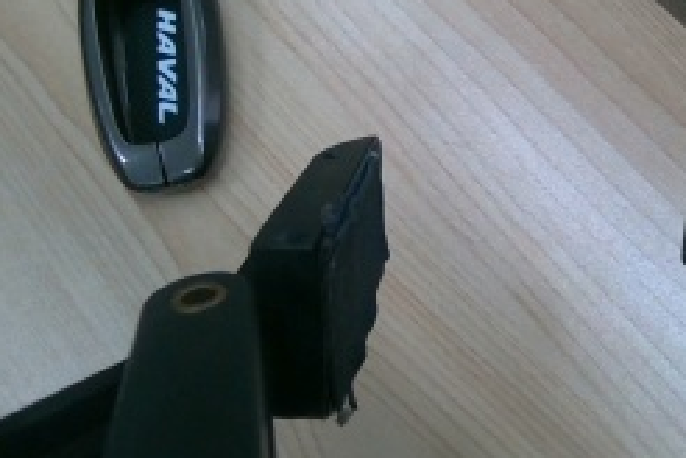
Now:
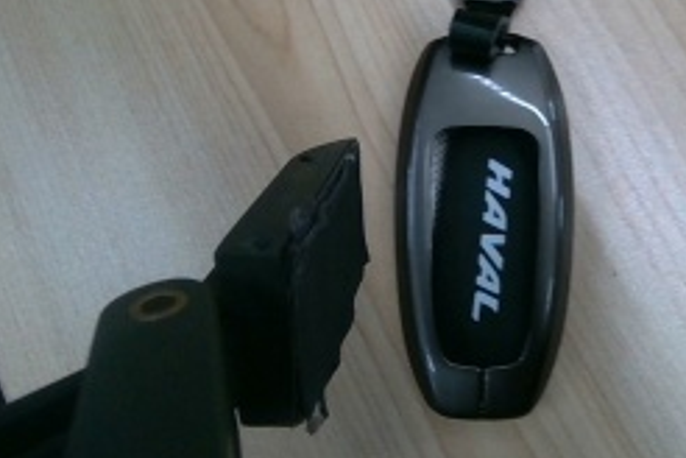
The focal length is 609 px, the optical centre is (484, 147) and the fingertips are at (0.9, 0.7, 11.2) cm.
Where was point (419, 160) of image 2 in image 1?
[91, 11]
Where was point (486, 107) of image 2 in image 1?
out of view
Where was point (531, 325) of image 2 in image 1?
[197, 112]
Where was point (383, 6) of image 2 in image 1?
out of view
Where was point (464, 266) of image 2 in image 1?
[147, 84]
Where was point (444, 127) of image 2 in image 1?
out of view
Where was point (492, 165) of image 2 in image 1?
[160, 13]
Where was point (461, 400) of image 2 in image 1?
[148, 172]
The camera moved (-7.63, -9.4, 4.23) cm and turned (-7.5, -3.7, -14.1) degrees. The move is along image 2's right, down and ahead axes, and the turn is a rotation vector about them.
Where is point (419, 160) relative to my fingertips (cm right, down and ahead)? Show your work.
In image 1: (91, 11)
Lens distortion: small
Corrected for the turn = (91, 11) rotated by (7.5, 3.7, 14.1) degrees = (181, -158)
Shift in y = -158 − 160 = -318 px
Pixels from centre = -158 − 147 = -305 px
Depth = (focal length × move down − pixels from centre × move ahead) ÷ shift = (609 × (-9.4) − (-305) × 4.23) ÷ (-318) = (-5724.6 − (-1290.15)) ÷ (-318) = -4434.45 ÷ (-318) = 13.9 cm
Right of the camera = (x − centre x) × depth ÷ focal length = (419 − 484) × 13.9 ÷ 609 = -1.5 cm
Down from the camera = (y − centre y) × depth ÷ focal length = (160 − 147) × 13.9 ÷ 609 = 0.3 cm
From the fingertips = (right, down, depth) − fingertips = (-1.5, 0.3, 13.9) − (0.9, 0.7, 11.2) = (-2.4, -0.4, 2.7) cm
Between the fingers? no
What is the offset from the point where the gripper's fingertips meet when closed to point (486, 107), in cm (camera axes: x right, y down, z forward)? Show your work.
In image 1: out of view, so can't triangulate
Depth ≈ 13.8 cm
Right of the camera = (x − centre x) × depth ÷ focal length = (486 − 484) × 13.8 ÷ 609 = 0.0 cm
Down from the camera = (y − centre y) × depth ÷ focal length = (107 − 147) × 13.8 ÷ 609 = -0.9 cm
From the fingertips = (right, down, depth) − fingertips = (0.0, -0.9, 13.8) − (0.9, 0.7, 11.2) = (-0.9, -1.6, 2.6) cm
Between the fingers? no
